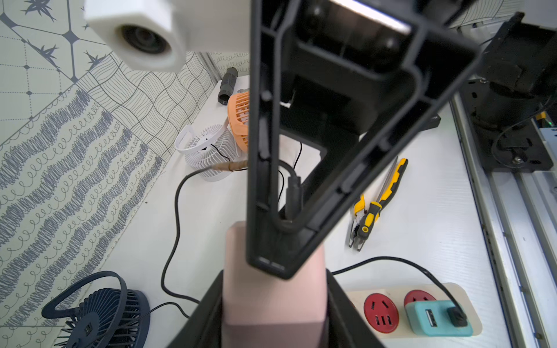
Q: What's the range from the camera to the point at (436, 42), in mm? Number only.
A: 48
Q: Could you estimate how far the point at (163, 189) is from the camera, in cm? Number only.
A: 54.4
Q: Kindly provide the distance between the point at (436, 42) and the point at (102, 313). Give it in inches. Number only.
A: 19.2
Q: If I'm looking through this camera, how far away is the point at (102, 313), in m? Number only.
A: 0.319
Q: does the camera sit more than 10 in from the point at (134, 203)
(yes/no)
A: Yes
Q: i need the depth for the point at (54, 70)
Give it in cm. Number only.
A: 40.1
